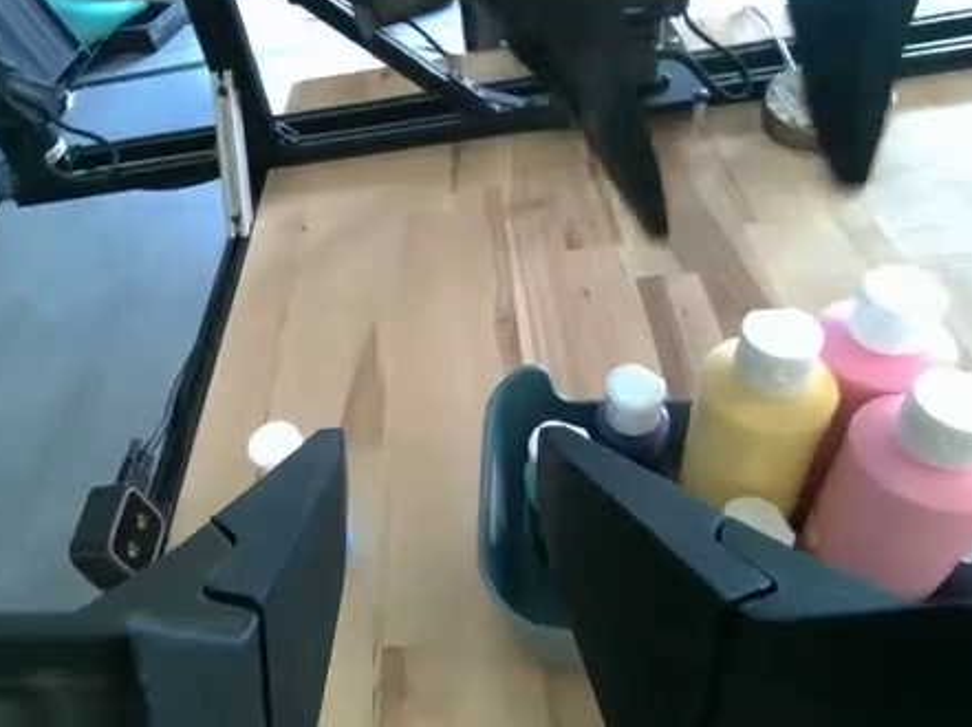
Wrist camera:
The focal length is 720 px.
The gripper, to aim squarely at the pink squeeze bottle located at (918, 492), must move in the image down.
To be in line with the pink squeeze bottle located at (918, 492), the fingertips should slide 17 cm to the right.
